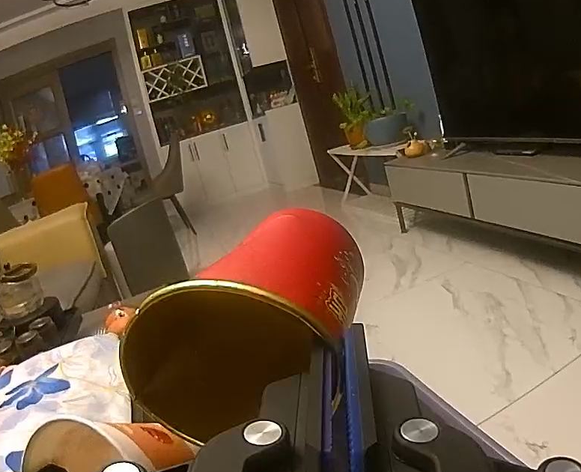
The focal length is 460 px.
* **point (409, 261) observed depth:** 2.02 m
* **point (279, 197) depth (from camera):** 4.30 m
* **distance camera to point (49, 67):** 4.48 m
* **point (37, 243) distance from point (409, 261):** 1.76 m
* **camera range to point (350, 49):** 3.07 m
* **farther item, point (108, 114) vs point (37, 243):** Point (108, 114)
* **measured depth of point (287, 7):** 4.03 m
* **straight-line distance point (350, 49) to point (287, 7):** 1.35 m
